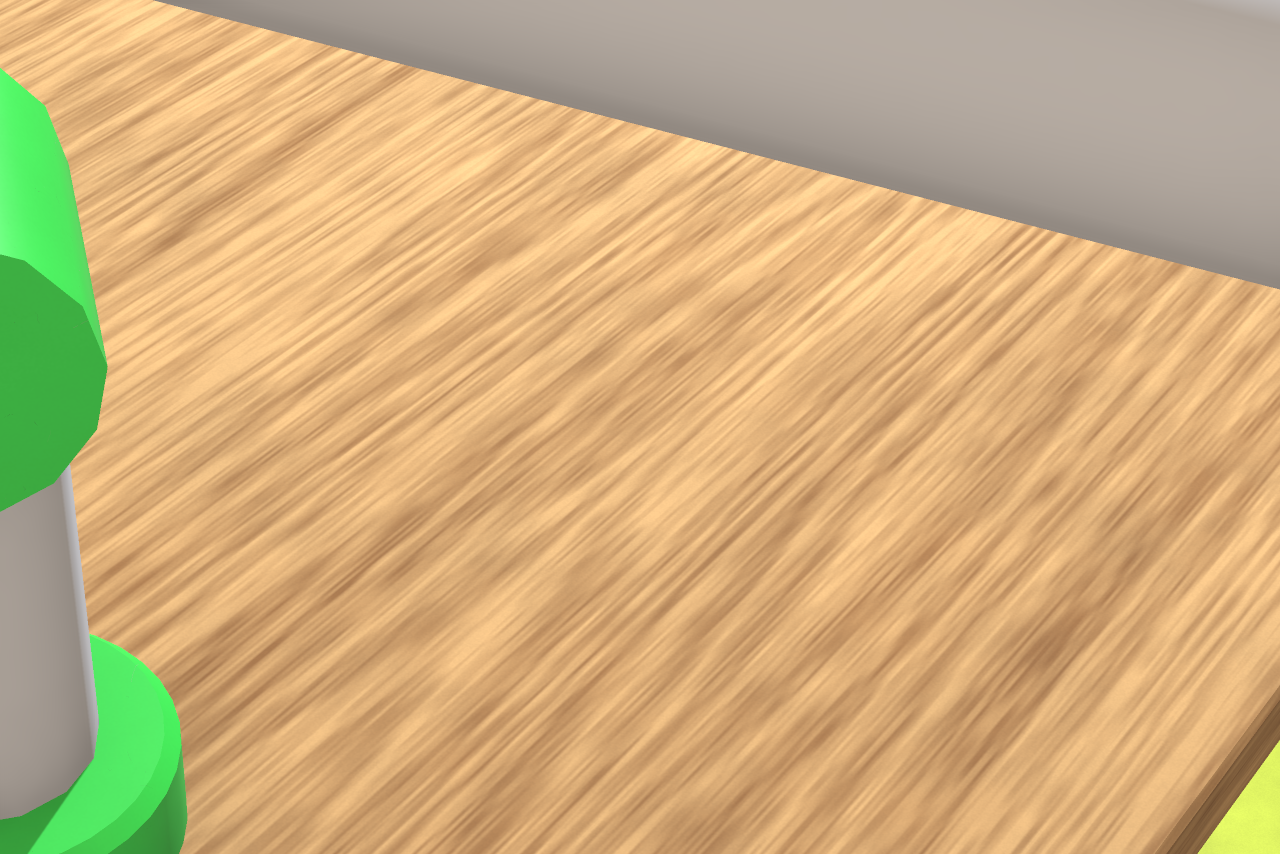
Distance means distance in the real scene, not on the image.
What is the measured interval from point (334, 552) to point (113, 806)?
149 mm

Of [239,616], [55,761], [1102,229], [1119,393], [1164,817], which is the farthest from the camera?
[1119,393]

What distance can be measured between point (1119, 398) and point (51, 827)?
0.385 metres

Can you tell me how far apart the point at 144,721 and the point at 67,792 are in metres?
0.030

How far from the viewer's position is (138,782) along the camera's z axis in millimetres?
657

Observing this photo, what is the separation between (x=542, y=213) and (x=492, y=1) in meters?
0.482

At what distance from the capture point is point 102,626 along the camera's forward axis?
75.2cm

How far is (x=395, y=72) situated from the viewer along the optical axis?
100.1cm

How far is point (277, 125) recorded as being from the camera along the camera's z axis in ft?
3.173

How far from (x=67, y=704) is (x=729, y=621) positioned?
20.8cm

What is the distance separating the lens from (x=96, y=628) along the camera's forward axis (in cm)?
75.1

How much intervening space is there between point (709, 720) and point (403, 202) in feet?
0.903

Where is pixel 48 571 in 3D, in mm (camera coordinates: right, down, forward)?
(-138, 34, 613)

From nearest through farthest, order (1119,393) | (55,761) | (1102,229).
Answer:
(1102,229)
(55,761)
(1119,393)

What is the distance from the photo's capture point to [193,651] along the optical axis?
74.5 cm

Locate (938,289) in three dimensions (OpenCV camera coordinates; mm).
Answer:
(103, -47, 904)

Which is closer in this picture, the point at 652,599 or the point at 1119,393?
the point at 652,599

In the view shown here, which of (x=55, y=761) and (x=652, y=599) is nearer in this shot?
(x=55, y=761)

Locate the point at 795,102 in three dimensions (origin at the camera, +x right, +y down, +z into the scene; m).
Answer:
(0.026, -0.055, 0.448)

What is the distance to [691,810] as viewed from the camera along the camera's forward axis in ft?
2.316

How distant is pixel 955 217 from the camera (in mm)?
940

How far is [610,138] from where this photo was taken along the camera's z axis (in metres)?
0.971
